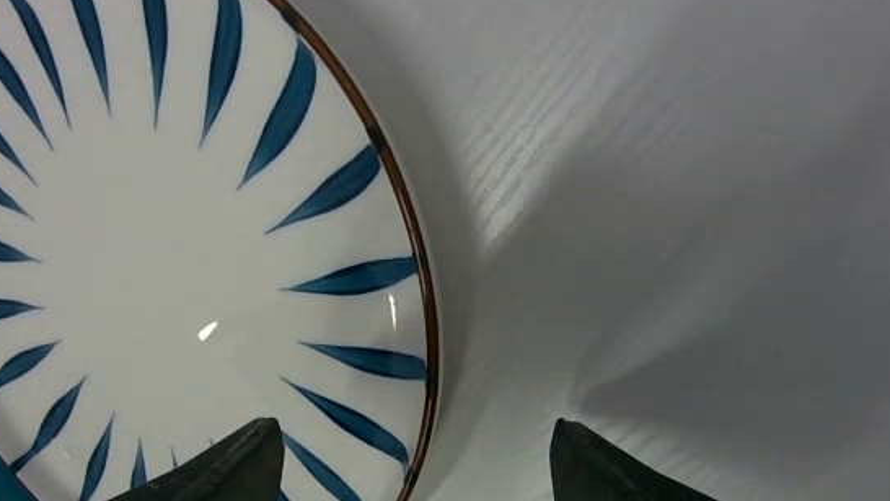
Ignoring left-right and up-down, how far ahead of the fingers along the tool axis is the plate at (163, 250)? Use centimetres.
The plate at (163, 250) lies ahead of the gripper tips, along the gripper axis, by 6.1 centimetres.
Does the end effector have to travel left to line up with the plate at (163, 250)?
yep
